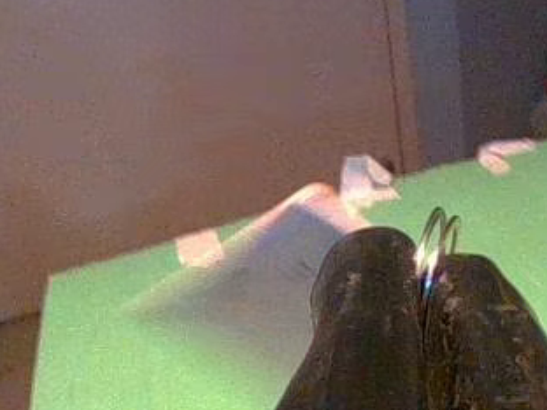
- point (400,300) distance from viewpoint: 7.7 cm
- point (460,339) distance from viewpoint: 7.1 cm
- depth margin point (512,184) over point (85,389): 10.6 cm
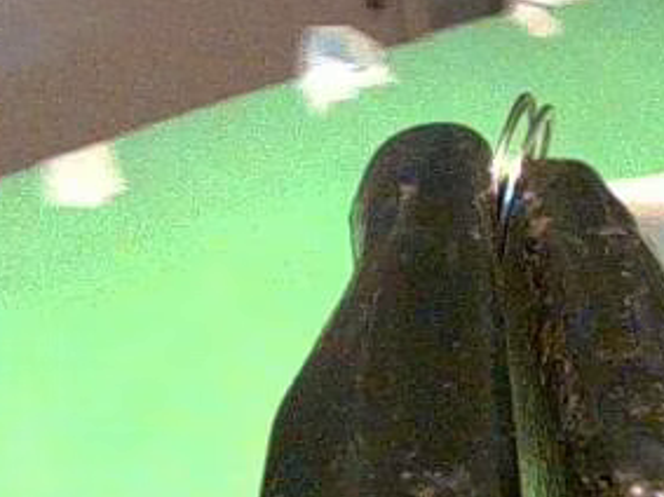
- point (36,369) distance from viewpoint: 39.0 cm
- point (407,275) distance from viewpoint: 7.0 cm
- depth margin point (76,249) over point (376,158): 34.1 cm
